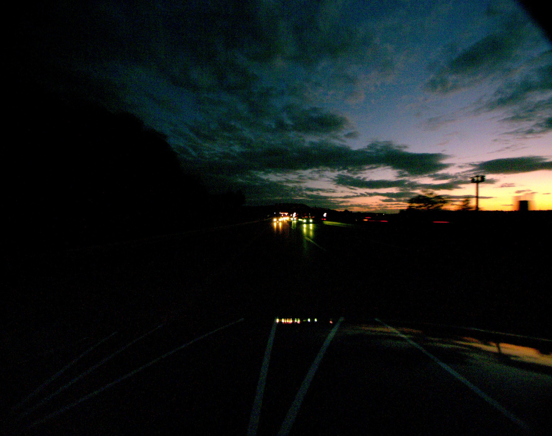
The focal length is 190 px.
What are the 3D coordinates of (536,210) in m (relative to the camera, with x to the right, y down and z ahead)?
(6.12, -0.23, 4.58)

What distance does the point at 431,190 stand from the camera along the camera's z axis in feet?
140

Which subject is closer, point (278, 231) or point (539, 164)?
point (539, 164)

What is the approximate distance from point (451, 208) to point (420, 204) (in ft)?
133

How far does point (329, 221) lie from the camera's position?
1506 inches

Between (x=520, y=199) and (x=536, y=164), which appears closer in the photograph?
(x=536, y=164)

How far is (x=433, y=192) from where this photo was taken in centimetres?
4216

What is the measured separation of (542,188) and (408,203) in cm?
5262

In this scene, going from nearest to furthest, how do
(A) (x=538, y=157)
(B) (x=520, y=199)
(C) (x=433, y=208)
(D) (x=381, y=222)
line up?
(A) (x=538, y=157) < (B) (x=520, y=199) < (D) (x=381, y=222) < (C) (x=433, y=208)

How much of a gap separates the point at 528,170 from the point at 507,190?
0.59m

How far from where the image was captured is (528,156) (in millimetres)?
4686

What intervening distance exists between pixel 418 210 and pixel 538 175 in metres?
49.8

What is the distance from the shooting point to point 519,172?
481 cm

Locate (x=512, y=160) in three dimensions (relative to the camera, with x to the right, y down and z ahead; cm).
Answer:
(605, -153, 499)

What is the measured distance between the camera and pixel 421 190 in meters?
44.2

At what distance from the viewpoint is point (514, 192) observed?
4.95 meters

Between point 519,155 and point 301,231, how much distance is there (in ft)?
58.5

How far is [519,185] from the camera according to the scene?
4850mm

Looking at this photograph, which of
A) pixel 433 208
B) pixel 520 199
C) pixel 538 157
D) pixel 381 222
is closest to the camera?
pixel 538 157

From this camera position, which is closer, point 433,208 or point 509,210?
point 509,210

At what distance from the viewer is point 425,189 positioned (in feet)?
146

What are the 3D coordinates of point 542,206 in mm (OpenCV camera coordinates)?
(6105, -313, 4467)

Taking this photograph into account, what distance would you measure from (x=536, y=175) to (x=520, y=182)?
32cm
